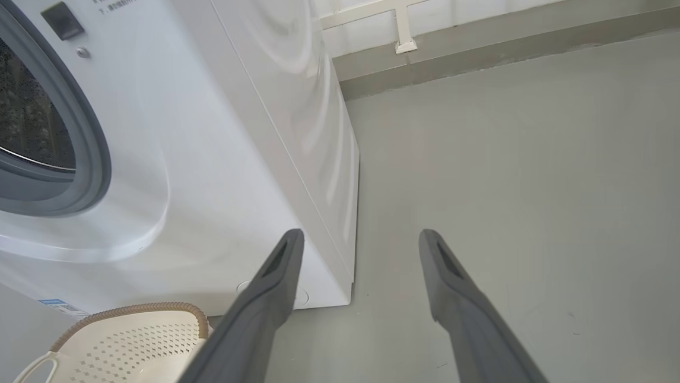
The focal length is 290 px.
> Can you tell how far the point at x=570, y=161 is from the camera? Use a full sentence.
The depth of the point at x=570, y=161 is 51.4 cm.
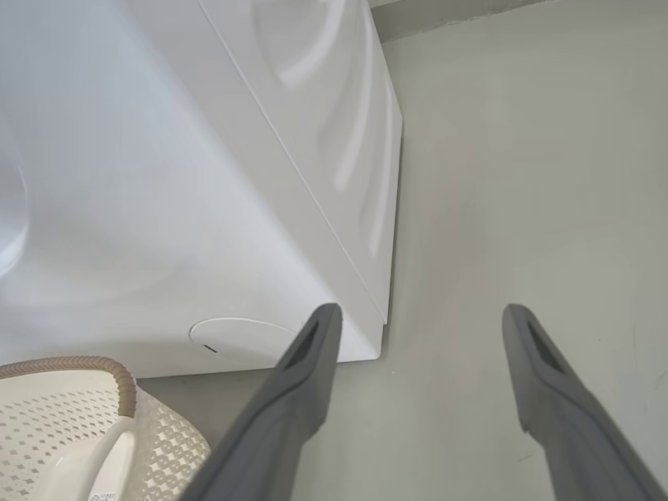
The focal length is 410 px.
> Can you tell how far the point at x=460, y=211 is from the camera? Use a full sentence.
The depth of the point at x=460, y=211 is 47.2 cm.
